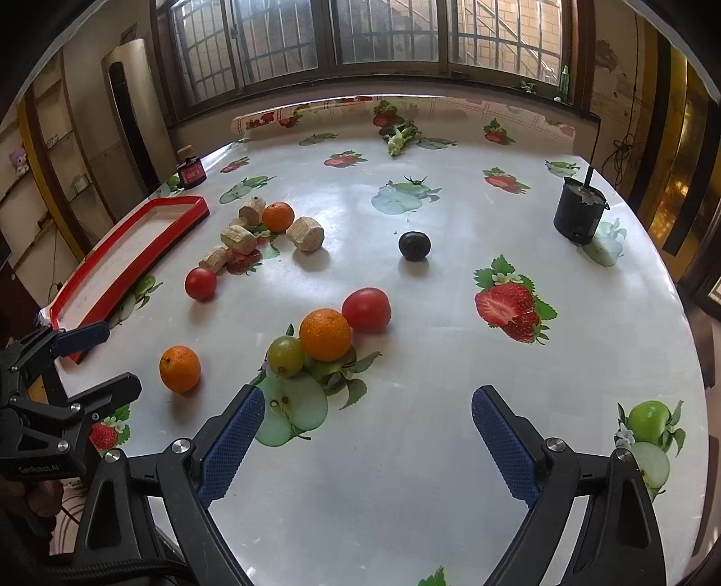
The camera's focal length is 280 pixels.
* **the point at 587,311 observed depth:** 19.3 centimeters
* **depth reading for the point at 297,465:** 14.3 centimeters
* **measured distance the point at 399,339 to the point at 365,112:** 61.6 centimeters
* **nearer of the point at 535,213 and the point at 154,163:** The point at 535,213
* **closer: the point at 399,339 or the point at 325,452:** The point at 325,452
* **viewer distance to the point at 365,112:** 55.2 centimeters
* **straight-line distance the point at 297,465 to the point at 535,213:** 36.8 centimeters
